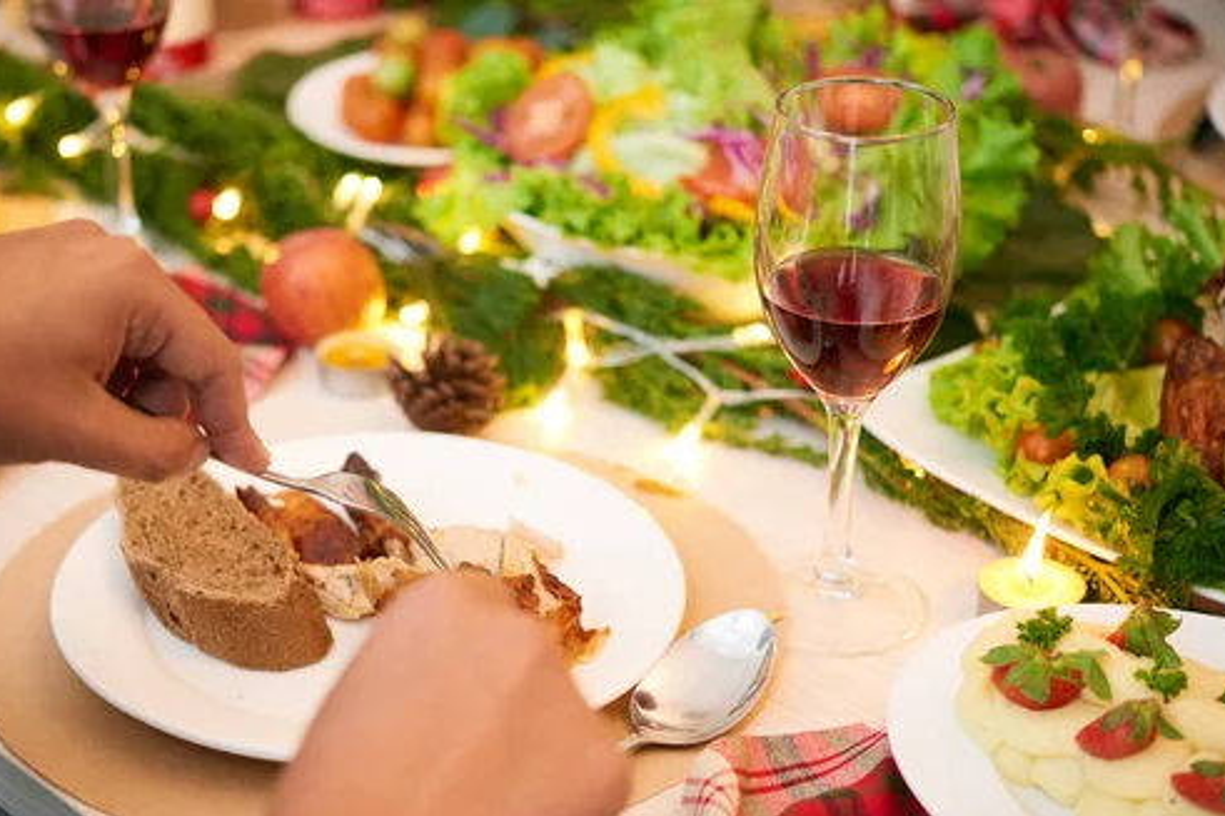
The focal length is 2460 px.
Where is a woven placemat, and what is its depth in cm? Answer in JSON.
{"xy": [225, 779], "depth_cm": 92.0}
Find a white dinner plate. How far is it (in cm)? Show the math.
Position in the image: (437, 495)
Edges: (63, 655), (662, 530)
Size in the image = sqrt((662 - 63)**2 + (655 - 530)**2) = 612 px
Physical size ~ 24.5 cm
Distance = focal length * physical size / size in the image = 2460 * 24.5 / 612 = 98.5 cm
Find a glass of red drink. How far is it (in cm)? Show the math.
Position in the image: (854, 303)
Edges: (844, 652), (864, 78)
Size in the image = sqrt((864 - 844)**2 + (652 - 78)**2) = 574 px
Physical size ~ 21.9 cm
Distance = focal length * physical size / size in the image = 2460 * 21.9 / 574 = 93.9 cm
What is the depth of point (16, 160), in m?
1.47
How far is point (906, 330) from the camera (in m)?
0.93
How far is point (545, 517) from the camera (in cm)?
104.5
